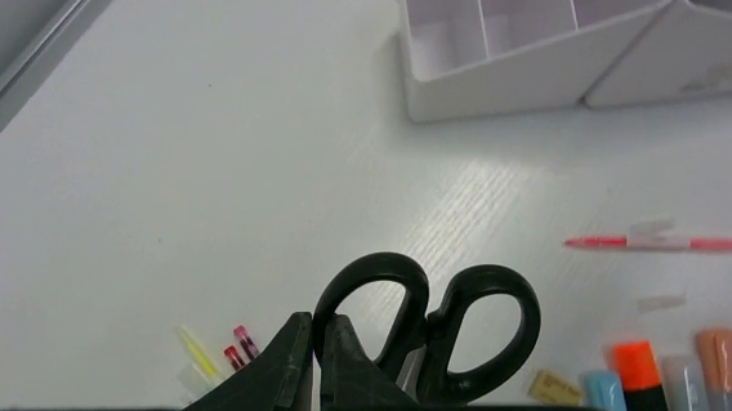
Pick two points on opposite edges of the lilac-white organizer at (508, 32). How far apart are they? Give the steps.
Real size ~ 15.3 cm
Edges: (401, 36), (637, 36)
Size in the image = 637 - 401 = 236 px
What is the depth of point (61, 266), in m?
0.418
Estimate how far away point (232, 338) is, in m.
0.400
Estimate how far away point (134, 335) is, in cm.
40.5
